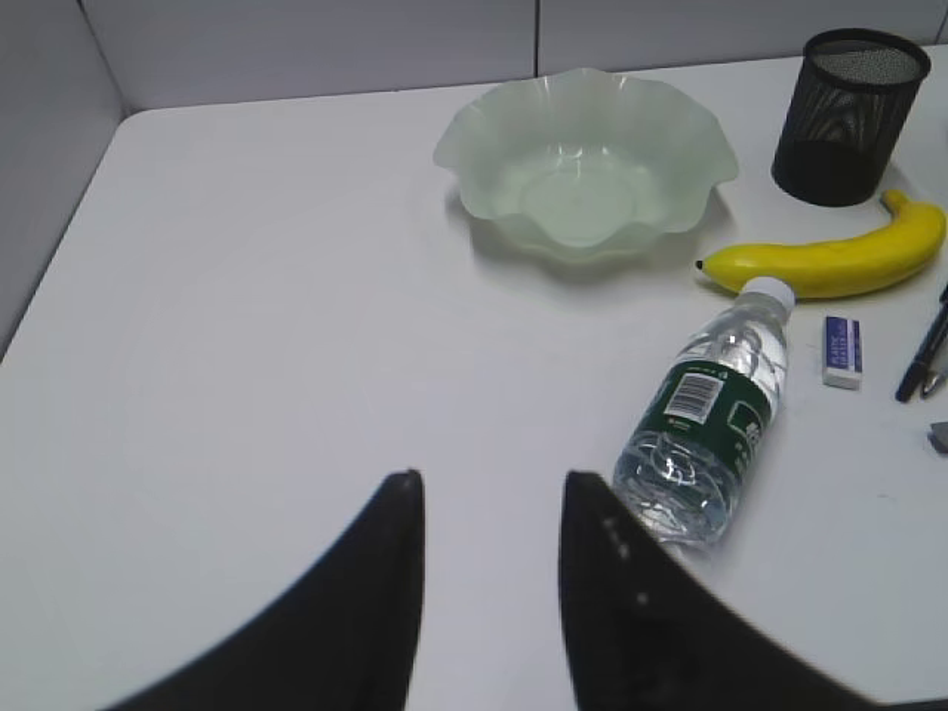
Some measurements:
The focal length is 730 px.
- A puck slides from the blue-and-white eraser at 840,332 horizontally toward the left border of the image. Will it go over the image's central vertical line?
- yes
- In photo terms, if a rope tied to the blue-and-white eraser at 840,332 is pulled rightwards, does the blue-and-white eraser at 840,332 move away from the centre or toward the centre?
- away from the centre
